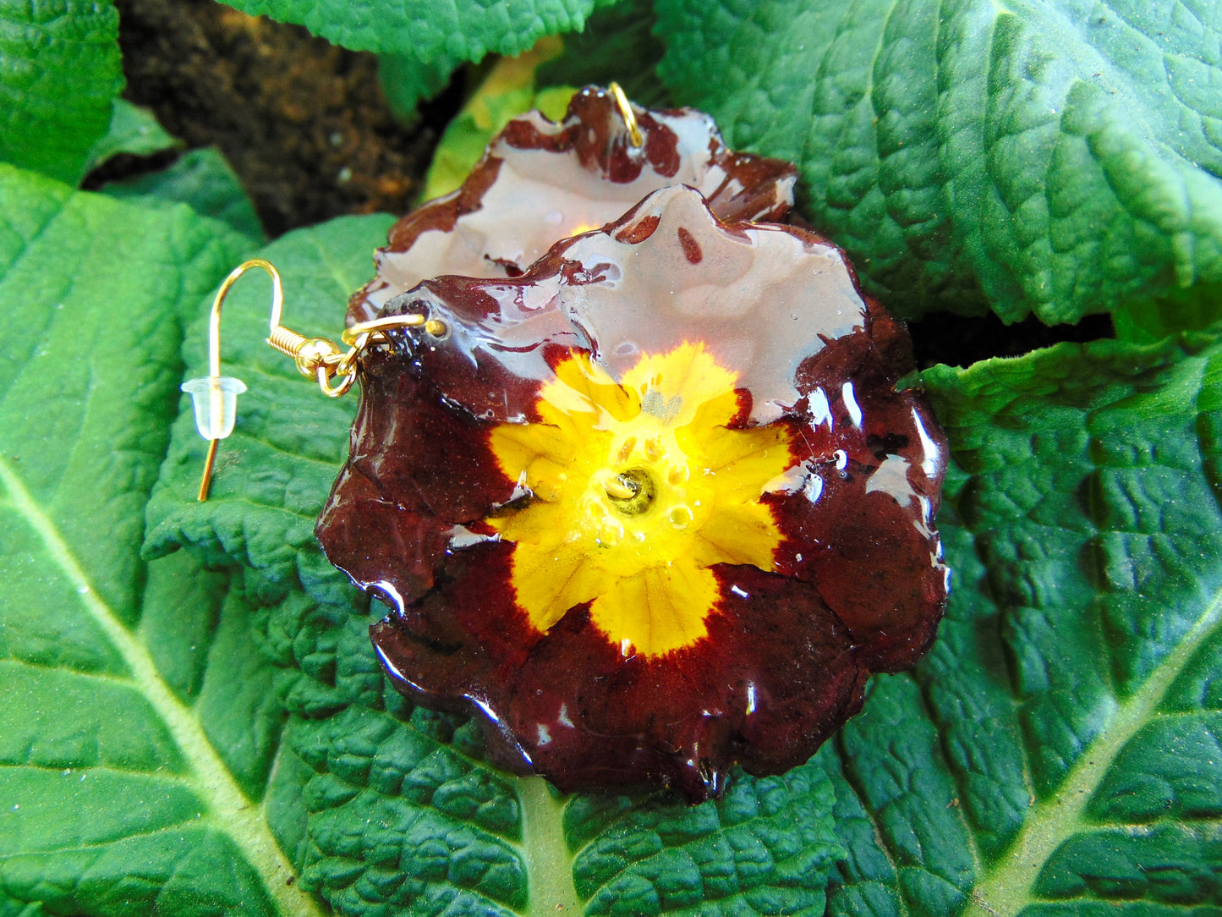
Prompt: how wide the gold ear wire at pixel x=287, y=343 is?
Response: Looks like 1.0 centimeters.

